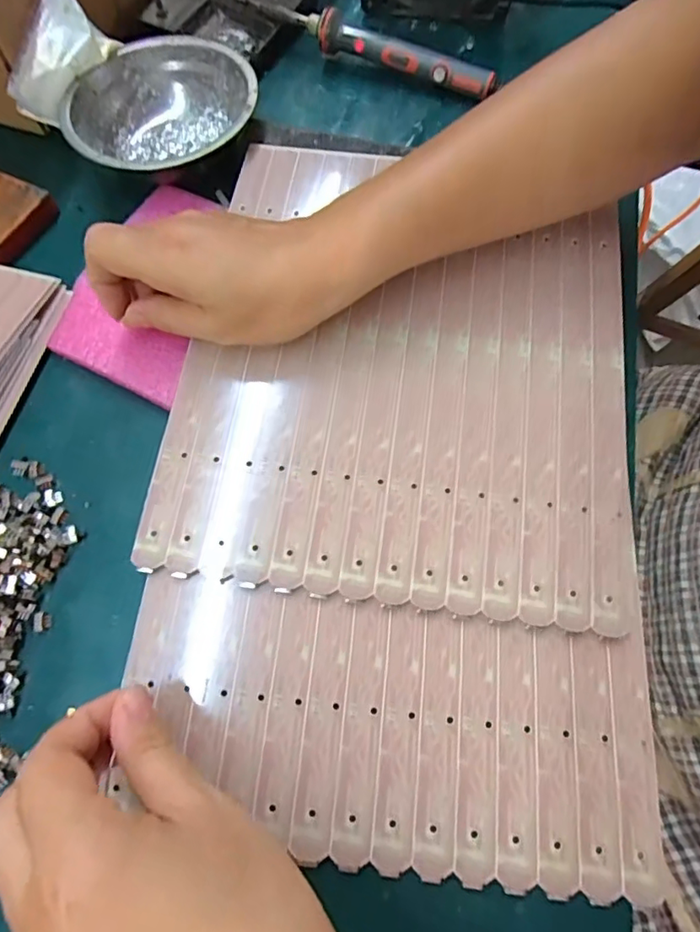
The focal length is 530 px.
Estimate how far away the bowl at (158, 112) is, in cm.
36.2
